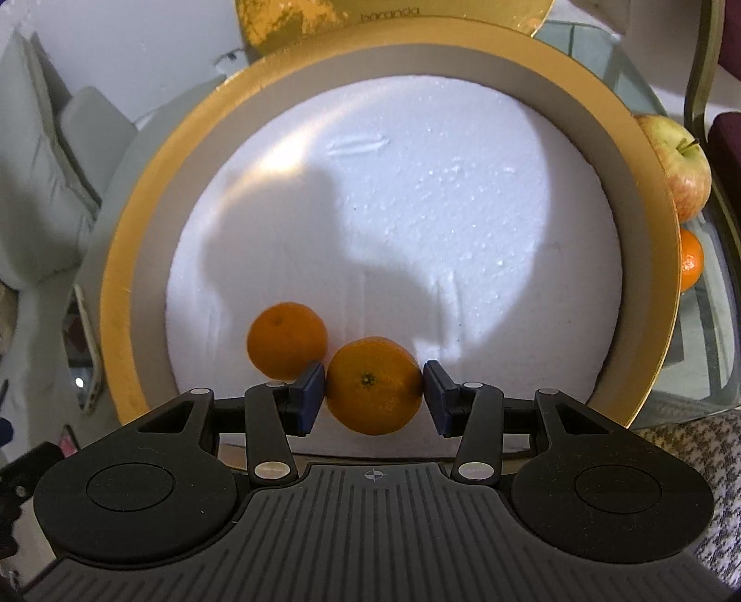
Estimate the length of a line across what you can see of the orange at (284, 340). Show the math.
Actual size: about 4.6 cm
Edge pixels: (252, 363), (319, 317)
Size in pixels = sqrt((319 - 252)^2 + (363 - 317)^2) = 81 px
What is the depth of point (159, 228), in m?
0.26
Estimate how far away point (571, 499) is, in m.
0.05
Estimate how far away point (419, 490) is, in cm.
5.4
